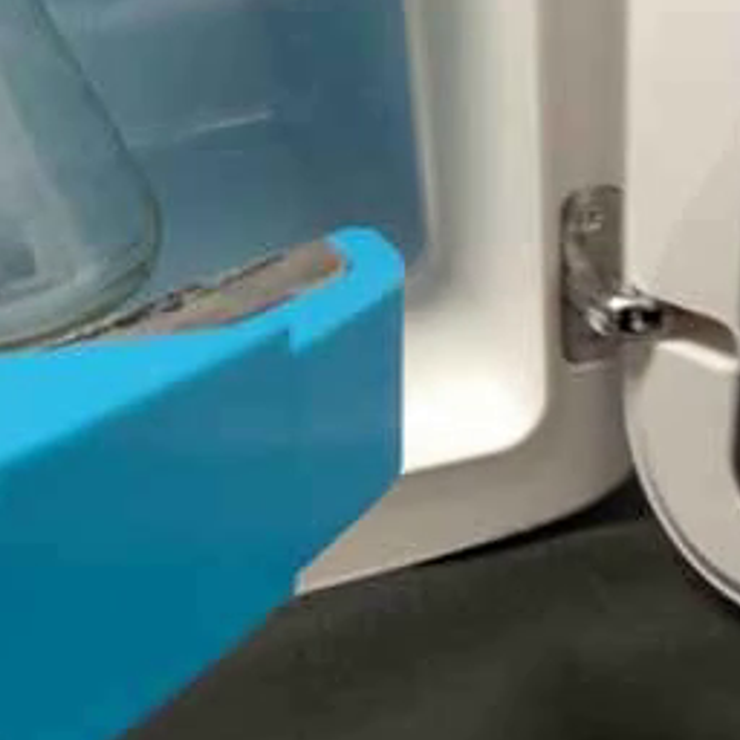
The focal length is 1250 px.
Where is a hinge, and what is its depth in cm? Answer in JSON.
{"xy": [605, 310], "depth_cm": 22.7}
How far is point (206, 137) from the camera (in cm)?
39.6
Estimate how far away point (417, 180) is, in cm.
29.4
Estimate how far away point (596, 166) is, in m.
0.217
